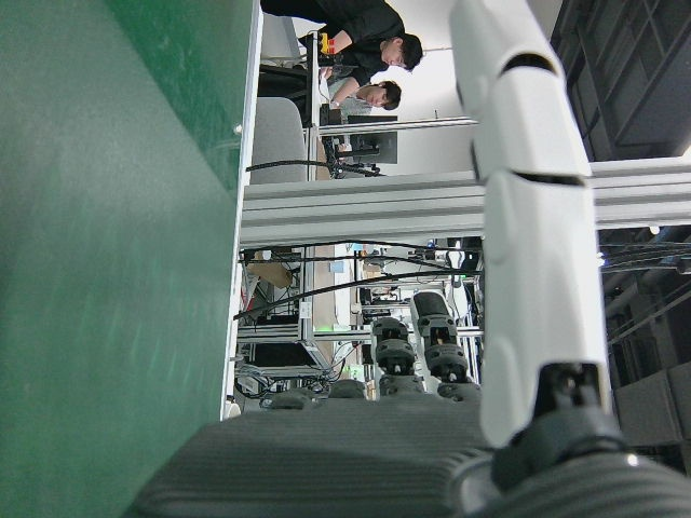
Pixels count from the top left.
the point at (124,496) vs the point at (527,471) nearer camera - the point at (527,471)
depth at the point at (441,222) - 498 millimeters
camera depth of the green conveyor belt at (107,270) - 183 millimeters
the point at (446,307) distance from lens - 260 millimeters
